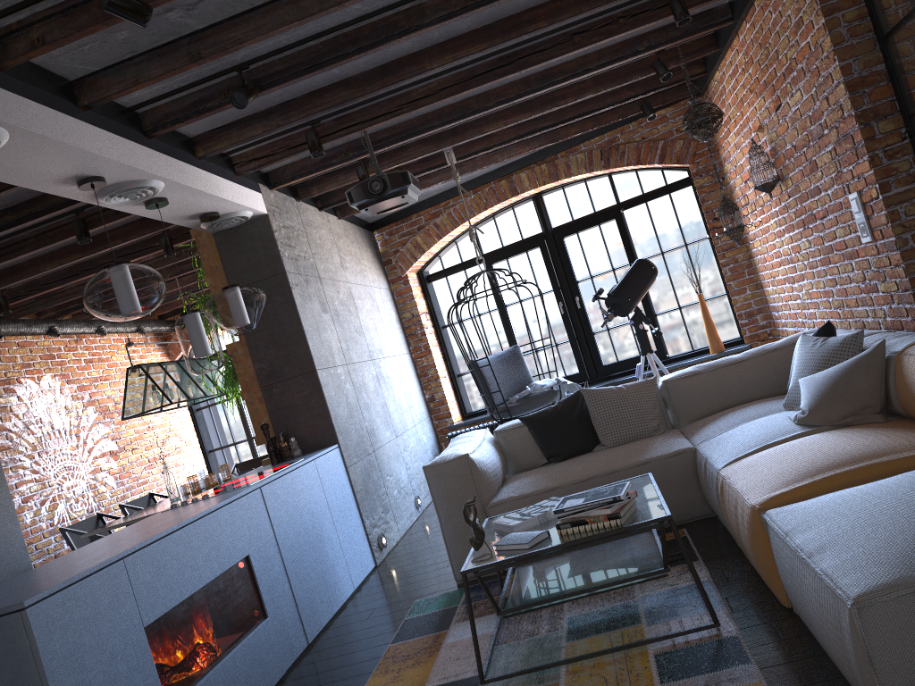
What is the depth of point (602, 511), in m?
2.903
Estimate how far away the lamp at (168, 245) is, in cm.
594.8
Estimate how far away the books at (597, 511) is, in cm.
289.7
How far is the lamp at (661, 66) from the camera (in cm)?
535.8
